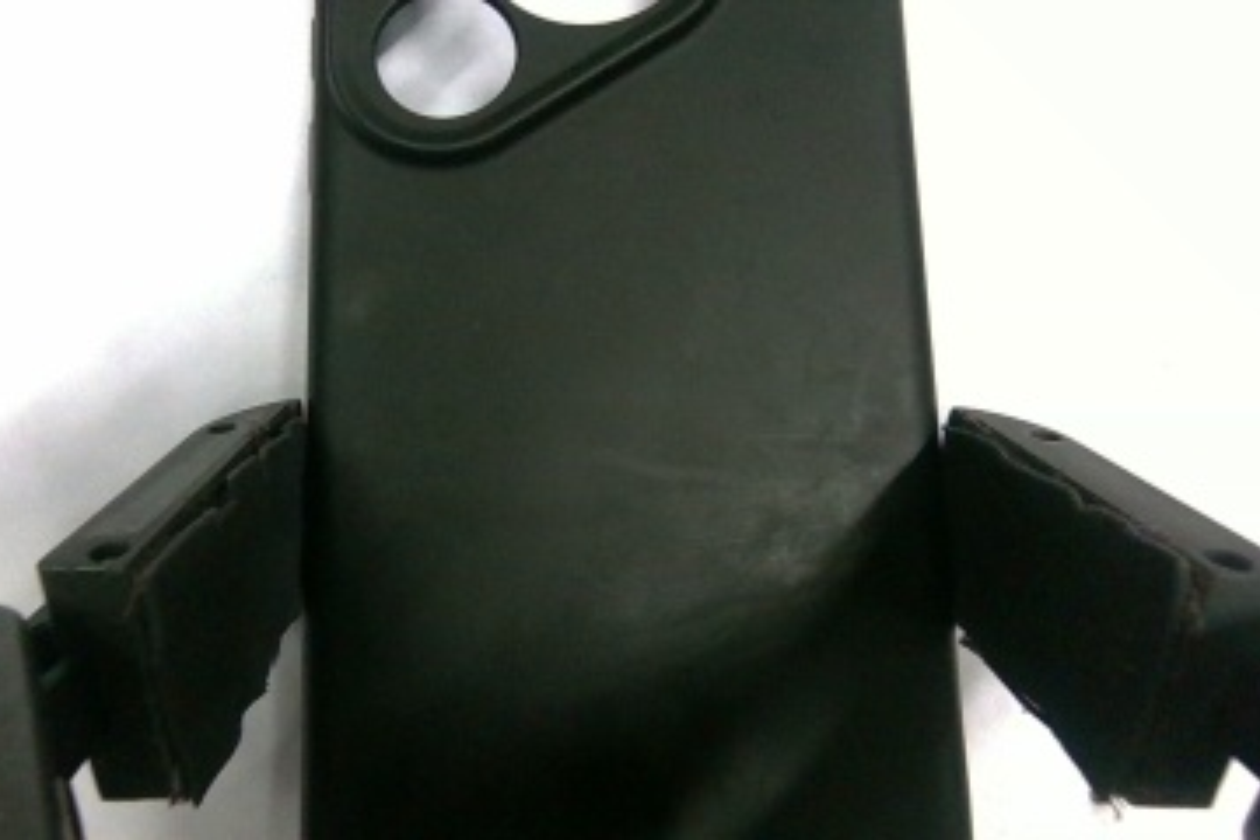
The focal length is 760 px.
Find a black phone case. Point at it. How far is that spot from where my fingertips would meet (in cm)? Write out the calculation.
Where the fingertips would meet: pixel (619, 465), depth ≈ 11.2 cm
Black phone case: pixel (628, 607), depth ≈ 7.9 cm
Ahead = object depth - fingertip depth = 7.9 - 11.2 = -3.3 cm
Right of the fingertips ≈ -0.2 cm
Down from the fingertips ≈ 1.3 cm
Distance = √(ahead² + right² + down²) = √((-3.3)² + (-0.2)² + 1.3²) = 3.6 cm
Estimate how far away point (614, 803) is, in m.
0.083
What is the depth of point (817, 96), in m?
0.088
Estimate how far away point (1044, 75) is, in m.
0.116
